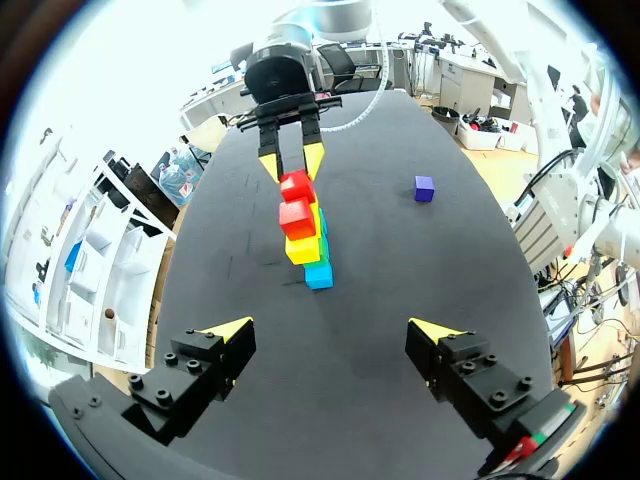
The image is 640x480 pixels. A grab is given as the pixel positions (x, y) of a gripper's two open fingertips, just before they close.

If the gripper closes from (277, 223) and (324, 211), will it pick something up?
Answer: Yes

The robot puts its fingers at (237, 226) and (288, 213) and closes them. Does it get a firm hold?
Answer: No

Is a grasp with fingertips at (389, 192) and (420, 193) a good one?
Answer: No

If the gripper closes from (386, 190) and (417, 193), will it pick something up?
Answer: No

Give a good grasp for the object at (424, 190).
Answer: [[407, 191], [436, 193]]

